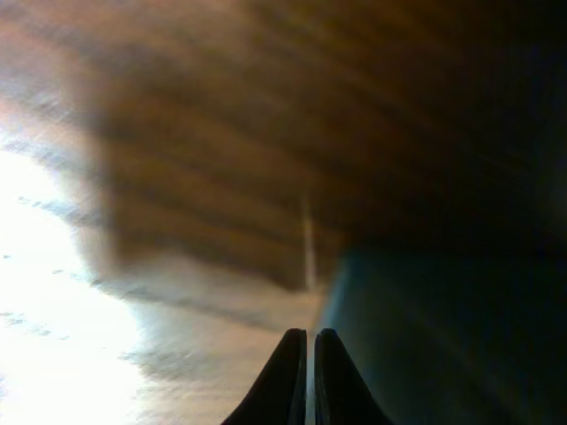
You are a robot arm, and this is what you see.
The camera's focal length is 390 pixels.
Estimate the distance between the camera and the surface at (558, 100).
A: 112 mm
B: 207 mm
A
What depth would a depth sensor at the camera report for the surface at (424, 209)?
A: 113 mm
B: 233 mm
A
Using depth, how far is the surface at (115, 58) from the surface at (424, 209)?
A: 44 mm
B: 88 mm
B
camera to the surface at (331, 180) distance pls
A: 100 mm
B: 183 mm
A
Is the surface at (129, 322) nearer than 200 mm to the camera or not?
A: Yes
B: No
A
Not the pixel distance, the real one: how far is the surface at (331, 180) from the surface at (121, 404)?
A: 53 mm
B: 34 mm
C: 22 mm
D: 83 mm
D
What is the distance between the camera and the surface at (115, 58)?
A: 122 mm
B: 310 mm
C: 195 mm
D: 77 mm
D
